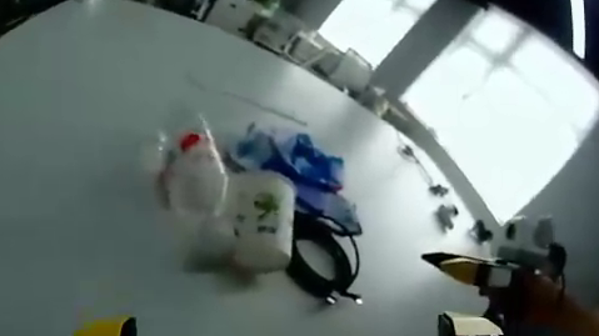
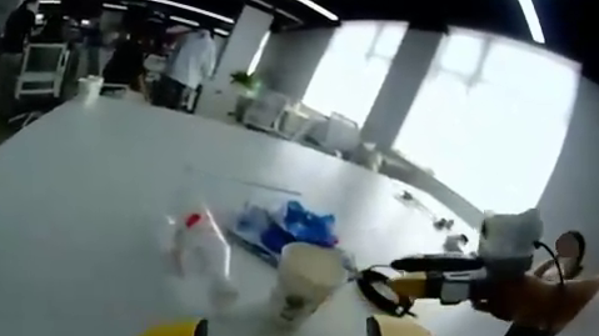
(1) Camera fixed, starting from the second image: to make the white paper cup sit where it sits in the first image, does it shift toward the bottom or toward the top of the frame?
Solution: toward the top
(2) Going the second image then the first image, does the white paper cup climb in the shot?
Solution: yes
